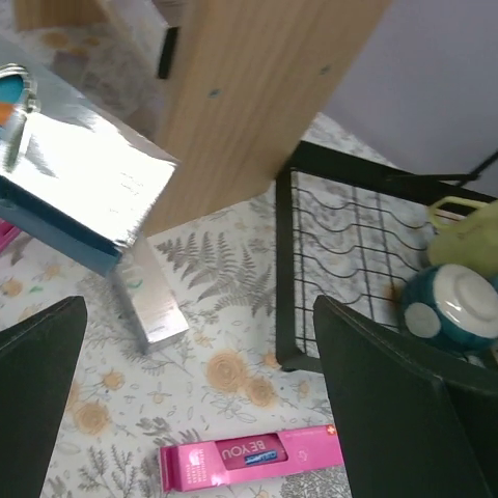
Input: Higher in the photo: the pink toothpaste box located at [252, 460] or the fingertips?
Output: The fingertips
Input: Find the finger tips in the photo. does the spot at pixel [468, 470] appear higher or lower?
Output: Lower
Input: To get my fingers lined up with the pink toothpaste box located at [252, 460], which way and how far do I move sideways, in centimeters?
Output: 4.7 cm right
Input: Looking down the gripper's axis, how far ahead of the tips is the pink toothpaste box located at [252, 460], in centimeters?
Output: About 1.1 cm
